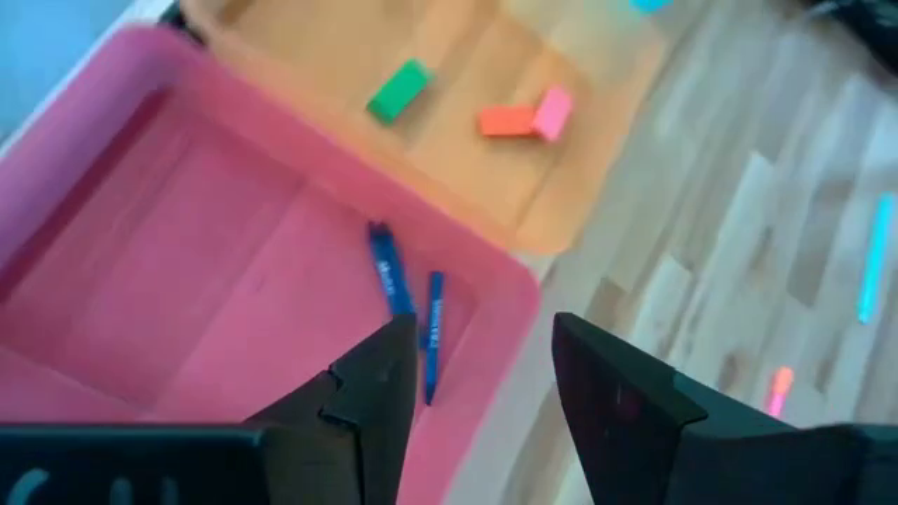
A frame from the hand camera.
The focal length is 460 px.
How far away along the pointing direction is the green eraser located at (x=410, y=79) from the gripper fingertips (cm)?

~23.6 cm

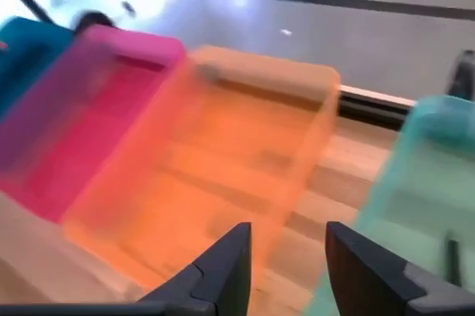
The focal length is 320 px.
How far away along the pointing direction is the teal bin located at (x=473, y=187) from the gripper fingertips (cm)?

~17.6 cm

